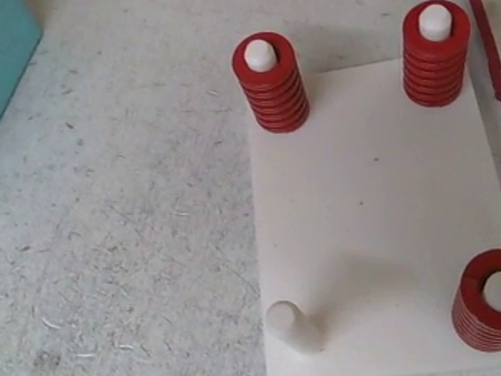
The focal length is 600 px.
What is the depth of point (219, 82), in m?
0.360
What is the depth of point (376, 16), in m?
0.356
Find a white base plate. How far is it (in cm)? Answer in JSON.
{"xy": [377, 200], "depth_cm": 29.3}
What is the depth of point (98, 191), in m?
0.345
